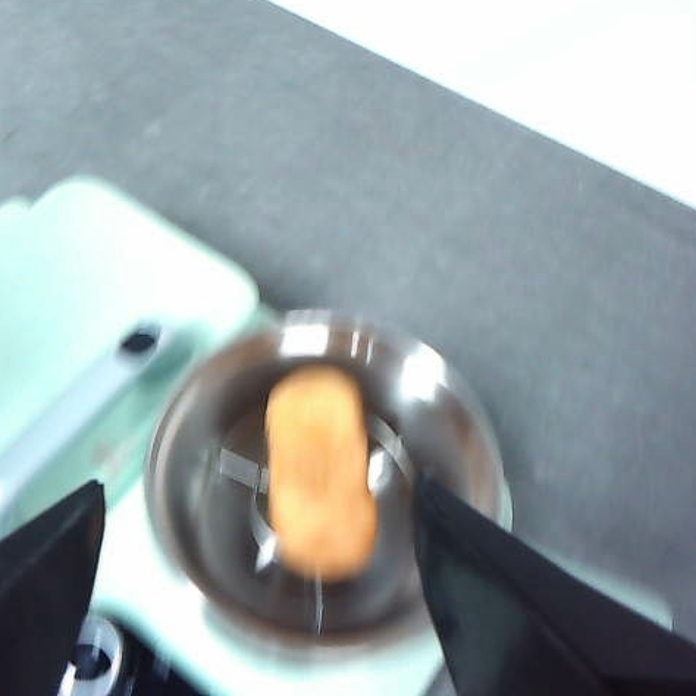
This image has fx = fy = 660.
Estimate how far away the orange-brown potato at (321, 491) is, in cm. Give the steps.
True size: about 9.7 cm
Endpoints: (317, 366), (325, 578)
Size in the image = sqrt((325 - 317)^2 + (578 - 366)^2) = 212 px
Depth = focal length * true size / size in the image = 660 * 9.7 / 212 = 30.2 cm
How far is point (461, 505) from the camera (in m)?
0.108
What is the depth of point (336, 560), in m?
0.292
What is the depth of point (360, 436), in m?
0.302
